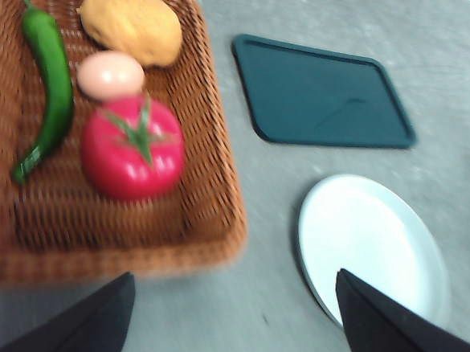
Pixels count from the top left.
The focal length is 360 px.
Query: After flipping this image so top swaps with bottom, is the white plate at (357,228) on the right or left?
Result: right
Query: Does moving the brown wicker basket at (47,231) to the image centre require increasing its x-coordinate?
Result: yes
